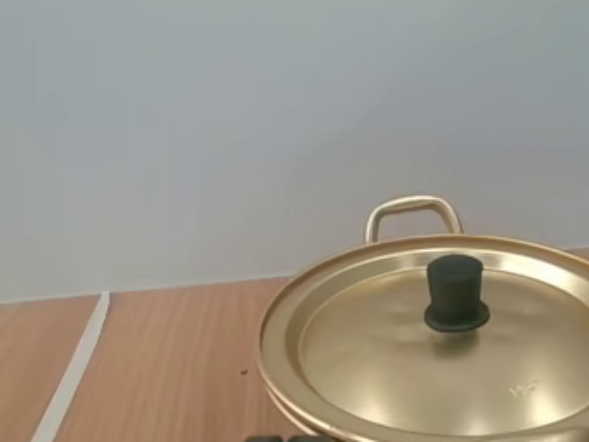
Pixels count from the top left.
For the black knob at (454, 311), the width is 0.021 meters.
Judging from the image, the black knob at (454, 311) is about 0.032 meters long.
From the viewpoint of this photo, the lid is 0.272 meters away.
